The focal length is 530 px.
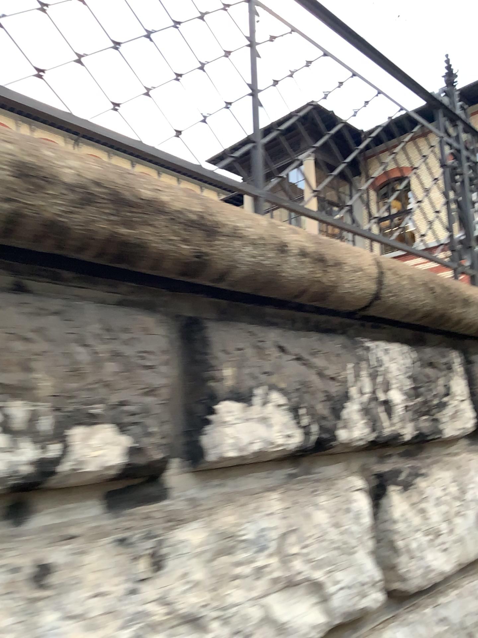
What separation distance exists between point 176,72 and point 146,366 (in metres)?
0.83

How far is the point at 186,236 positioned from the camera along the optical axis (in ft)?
3.50

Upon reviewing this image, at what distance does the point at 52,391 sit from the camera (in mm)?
927

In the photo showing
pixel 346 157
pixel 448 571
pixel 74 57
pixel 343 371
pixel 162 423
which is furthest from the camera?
pixel 346 157

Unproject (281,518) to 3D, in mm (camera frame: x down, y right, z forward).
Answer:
(492, 104, 1266)

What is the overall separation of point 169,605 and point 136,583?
9cm

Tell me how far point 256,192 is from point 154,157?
1.20 feet

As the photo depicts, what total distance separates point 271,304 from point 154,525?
2.30ft

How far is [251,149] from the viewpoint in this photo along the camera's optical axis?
1599 millimetres

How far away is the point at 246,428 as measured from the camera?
1.25 m

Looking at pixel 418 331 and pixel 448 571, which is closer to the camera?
pixel 448 571

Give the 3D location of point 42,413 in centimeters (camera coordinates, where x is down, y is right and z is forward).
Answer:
(17, -33, 91)

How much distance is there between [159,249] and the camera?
1042 mm

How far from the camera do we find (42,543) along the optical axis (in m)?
0.90

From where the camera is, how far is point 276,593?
47.6 inches

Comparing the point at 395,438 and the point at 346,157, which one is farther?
the point at 346,157

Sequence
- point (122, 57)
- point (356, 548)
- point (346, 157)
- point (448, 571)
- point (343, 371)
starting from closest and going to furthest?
point (122, 57), point (356, 548), point (343, 371), point (448, 571), point (346, 157)

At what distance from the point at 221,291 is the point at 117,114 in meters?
0.50

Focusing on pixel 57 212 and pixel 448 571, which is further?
pixel 448 571

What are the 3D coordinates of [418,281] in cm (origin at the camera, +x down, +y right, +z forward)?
(-10, 59, 174)

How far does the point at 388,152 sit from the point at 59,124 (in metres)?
1.54

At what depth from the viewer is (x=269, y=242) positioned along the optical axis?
1.22 metres

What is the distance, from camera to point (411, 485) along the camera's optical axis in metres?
1.75
